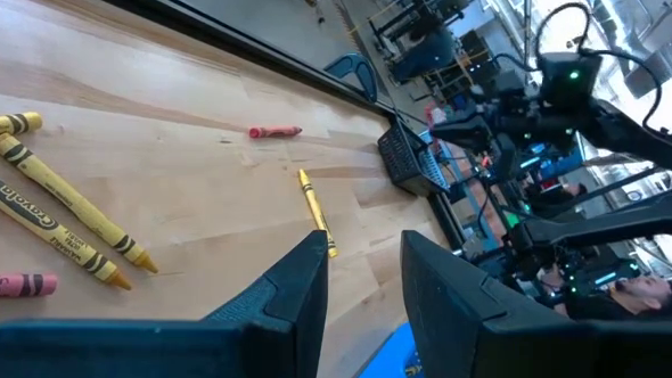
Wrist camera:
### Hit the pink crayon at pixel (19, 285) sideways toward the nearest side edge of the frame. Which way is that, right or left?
Left.

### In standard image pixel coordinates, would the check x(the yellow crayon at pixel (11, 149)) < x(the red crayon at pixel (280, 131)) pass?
Yes.

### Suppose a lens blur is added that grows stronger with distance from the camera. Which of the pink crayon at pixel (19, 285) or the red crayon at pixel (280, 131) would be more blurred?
The red crayon.

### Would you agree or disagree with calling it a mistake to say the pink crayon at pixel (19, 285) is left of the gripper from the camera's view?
Disagree.

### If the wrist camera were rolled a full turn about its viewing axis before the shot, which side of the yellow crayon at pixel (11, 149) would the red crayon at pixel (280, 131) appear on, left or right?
Right.

